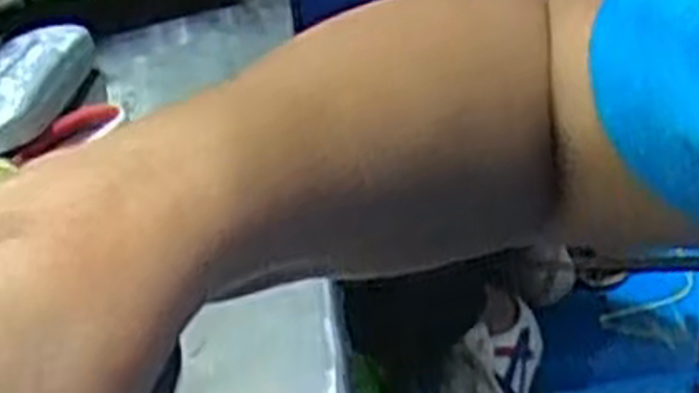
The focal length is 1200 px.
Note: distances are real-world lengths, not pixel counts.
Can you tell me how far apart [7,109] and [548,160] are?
466 millimetres

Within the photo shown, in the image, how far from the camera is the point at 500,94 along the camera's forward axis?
33.6 cm

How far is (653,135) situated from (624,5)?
4.0cm

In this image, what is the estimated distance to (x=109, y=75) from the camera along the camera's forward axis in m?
0.841

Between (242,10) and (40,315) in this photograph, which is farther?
(242,10)

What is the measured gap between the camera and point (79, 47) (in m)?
0.810

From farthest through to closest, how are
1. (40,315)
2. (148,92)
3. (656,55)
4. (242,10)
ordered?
(242,10), (148,92), (656,55), (40,315)

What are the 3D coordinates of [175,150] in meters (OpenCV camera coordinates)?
(-0.033, -0.009, 0.231)

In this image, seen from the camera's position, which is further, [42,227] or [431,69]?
[431,69]

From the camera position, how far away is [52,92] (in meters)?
0.764

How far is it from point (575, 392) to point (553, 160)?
1383 mm

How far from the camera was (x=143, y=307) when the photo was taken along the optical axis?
205mm

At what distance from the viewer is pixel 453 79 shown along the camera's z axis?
0.325 metres

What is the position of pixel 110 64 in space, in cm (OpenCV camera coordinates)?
(-16.8, -9.3, 84.2)

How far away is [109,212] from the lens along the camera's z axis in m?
0.210

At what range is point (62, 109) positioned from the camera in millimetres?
781

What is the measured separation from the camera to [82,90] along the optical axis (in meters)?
0.823

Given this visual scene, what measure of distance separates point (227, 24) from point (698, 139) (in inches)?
24.64

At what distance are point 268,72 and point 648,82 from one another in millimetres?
101

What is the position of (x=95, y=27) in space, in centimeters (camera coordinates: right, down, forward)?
(-18.2, -12.1, 86.0)

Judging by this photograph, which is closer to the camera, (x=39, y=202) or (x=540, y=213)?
(x=39, y=202)

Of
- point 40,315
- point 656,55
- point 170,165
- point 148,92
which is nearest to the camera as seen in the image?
point 40,315
